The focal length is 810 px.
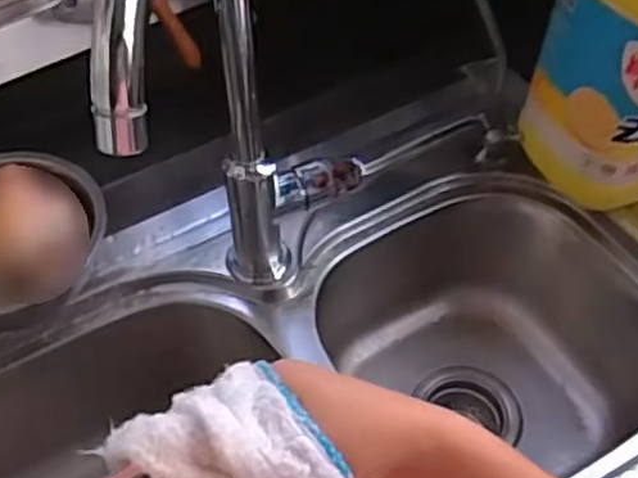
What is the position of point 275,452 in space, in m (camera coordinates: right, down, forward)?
(-0.020, 0.097, 0.355)

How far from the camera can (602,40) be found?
2.046 ft

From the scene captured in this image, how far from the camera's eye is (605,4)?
61.1cm

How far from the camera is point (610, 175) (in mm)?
684

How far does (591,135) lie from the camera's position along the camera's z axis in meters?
0.667

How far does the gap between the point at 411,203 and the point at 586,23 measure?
0.206 meters

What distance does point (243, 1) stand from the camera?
1.678ft

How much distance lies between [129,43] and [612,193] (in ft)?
1.684

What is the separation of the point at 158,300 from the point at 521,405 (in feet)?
1.244

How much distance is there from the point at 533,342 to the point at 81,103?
0.525m

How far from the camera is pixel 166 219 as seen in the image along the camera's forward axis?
0.733 metres

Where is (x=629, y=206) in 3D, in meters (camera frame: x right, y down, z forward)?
(0.278, -0.027, 0.753)

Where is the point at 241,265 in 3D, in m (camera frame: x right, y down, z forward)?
(-0.068, 0.024, 0.698)

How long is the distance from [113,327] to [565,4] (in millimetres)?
447

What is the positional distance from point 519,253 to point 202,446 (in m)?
0.510

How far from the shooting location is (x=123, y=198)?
778 millimetres

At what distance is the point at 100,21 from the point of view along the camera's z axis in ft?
1.134

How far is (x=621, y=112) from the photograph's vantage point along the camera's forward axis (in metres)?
0.640
